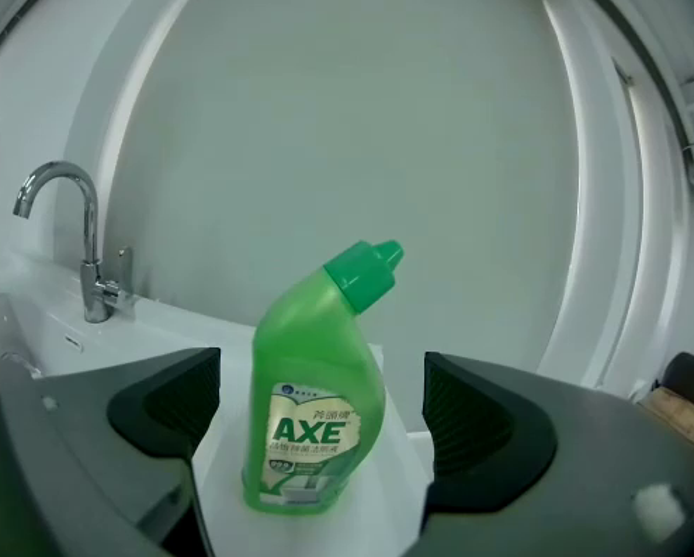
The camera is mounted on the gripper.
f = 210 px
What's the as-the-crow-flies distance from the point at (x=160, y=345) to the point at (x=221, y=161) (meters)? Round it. Roughly 0.39 meters
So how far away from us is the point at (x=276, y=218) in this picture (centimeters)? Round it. Roughly 42 centimeters
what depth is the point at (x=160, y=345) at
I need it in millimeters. Roughly 255 millimeters
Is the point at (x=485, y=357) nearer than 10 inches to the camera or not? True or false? False
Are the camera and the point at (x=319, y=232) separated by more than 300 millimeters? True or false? True
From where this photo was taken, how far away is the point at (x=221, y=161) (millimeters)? Roughly 369 millimeters
